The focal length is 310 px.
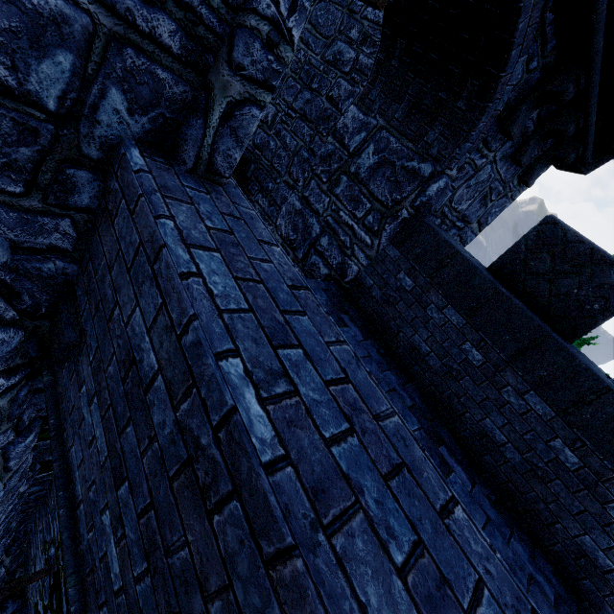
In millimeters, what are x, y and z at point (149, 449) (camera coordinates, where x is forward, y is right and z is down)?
(1594, -819, 740)

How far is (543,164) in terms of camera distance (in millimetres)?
5438

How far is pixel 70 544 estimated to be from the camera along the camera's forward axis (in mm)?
2385

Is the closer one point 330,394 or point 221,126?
point 330,394

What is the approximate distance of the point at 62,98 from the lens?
1793mm

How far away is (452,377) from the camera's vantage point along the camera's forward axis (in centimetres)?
403

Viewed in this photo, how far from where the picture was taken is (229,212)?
7.36ft

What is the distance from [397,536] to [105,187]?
2.71 meters

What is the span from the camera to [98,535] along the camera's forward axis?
207cm

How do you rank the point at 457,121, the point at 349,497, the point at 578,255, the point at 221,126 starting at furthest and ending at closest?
1. the point at 457,121
2. the point at 578,255
3. the point at 221,126
4. the point at 349,497

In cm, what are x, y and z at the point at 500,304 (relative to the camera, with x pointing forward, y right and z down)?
(370, 233, -3)

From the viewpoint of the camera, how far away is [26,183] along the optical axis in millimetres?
2008

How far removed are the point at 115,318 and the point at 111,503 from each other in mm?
1156

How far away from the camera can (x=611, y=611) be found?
3.00 metres

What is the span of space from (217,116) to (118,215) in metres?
0.94

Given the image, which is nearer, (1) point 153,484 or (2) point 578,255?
(1) point 153,484

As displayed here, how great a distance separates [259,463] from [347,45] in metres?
9.21

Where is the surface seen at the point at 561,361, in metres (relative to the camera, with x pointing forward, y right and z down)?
(3.31, 2.75, 0.58)

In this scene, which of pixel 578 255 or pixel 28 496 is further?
pixel 28 496

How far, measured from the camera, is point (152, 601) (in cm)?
152

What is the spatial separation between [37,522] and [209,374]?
7686 mm

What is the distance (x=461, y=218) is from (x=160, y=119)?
5.29 m

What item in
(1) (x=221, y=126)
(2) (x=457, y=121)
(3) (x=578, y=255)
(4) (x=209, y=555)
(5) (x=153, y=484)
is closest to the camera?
(4) (x=209, y=555)
